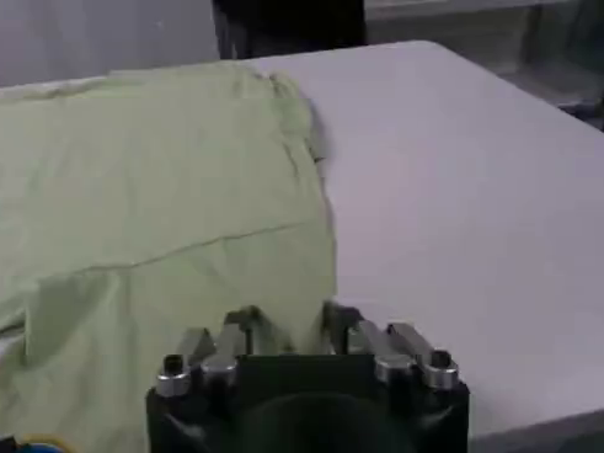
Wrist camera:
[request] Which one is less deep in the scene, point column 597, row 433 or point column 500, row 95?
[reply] point column 597, row 433
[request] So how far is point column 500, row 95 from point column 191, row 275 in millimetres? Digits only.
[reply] 390
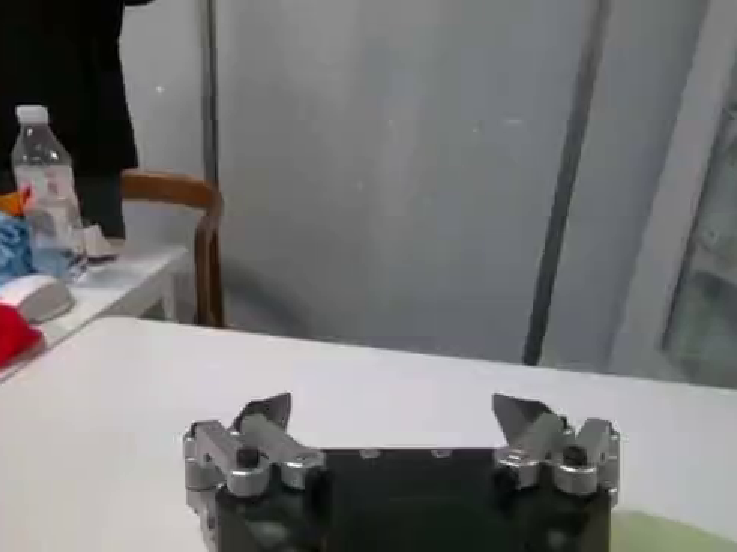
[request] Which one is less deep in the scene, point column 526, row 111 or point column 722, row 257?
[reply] point column 722, row 257
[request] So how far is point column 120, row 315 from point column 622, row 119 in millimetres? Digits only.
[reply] 1611
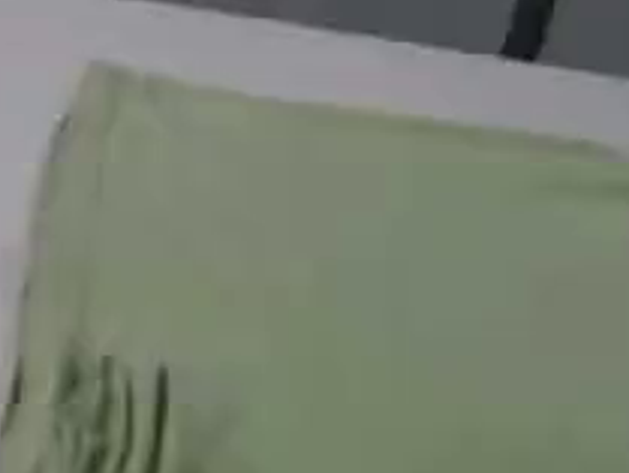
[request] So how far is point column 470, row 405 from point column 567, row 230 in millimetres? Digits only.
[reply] 128
